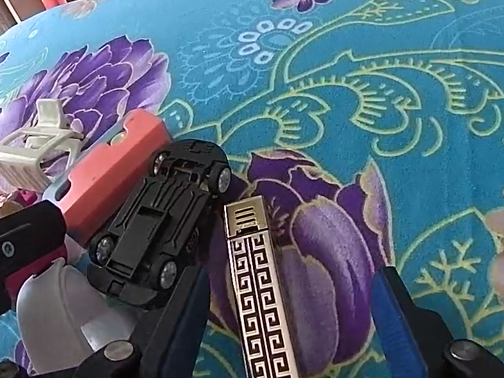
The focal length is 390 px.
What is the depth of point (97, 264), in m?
0.131
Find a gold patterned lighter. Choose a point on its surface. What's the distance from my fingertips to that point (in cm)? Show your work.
Where the fingertips would meet: at (289, 283), depth: about 12.9 cm
Gold patterned lighter: at (264, 320), depth: about 11.2 cm
Ahead = object depth - fingertip depth = 11.2 - 12.9 = -1.7 cm
Right of the fingertips: about -0.8 cm
Down from the fingertips: about 0.7 cm
Distance = sqrt(ahead^2 + right^2 + down^2) = sqrt((-1.7)^2 + (-0.8)^2 + 0.7^2) = 2.0 cm
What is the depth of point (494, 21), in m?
0.197
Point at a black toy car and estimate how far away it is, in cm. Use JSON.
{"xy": [158, 233], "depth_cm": 13.4}
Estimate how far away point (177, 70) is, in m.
0.229
